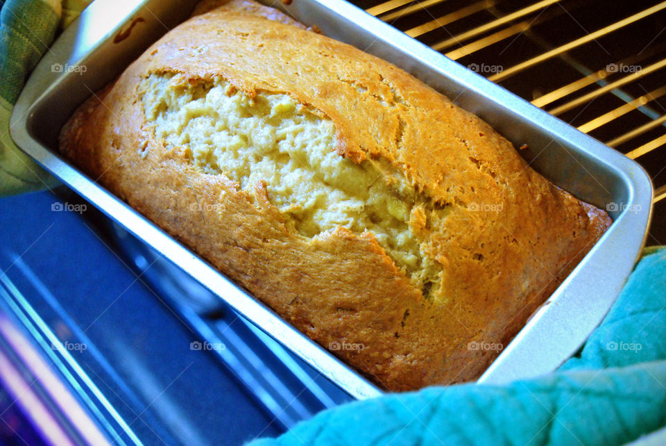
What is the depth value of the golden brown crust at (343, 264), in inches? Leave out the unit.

12.8

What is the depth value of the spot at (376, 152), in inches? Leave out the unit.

13.0

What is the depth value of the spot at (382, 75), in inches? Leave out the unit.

14.1

